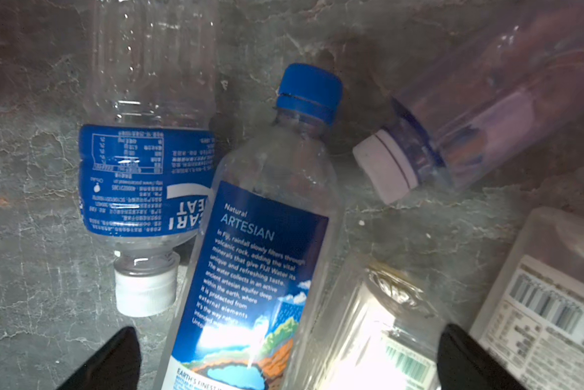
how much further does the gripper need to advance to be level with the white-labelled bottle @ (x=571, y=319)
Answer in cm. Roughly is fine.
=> About 3 centimetres.
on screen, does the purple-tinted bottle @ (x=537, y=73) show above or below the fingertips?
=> The purple-tinted bottle @ (x=537, y=73) appears above the fingertips in the frame.
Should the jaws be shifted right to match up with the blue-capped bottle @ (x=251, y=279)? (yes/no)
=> no
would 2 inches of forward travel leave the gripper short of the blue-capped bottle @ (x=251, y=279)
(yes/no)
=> no
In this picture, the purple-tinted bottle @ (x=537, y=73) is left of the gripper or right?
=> Right, no doubt.
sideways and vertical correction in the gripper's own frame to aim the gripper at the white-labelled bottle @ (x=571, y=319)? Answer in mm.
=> The gripper should go 119 millimetres to the right and 30 millimetres down.
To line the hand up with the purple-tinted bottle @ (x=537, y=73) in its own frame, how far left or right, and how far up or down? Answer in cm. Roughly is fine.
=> The in-plane displacement from the gripper axis to the purple-tinted bottle @ (x=537, y=73) amounts to 11 centimetres to the right and 5 centimetres up.
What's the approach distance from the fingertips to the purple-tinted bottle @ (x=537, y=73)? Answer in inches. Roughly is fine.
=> Roughly 3 inches.
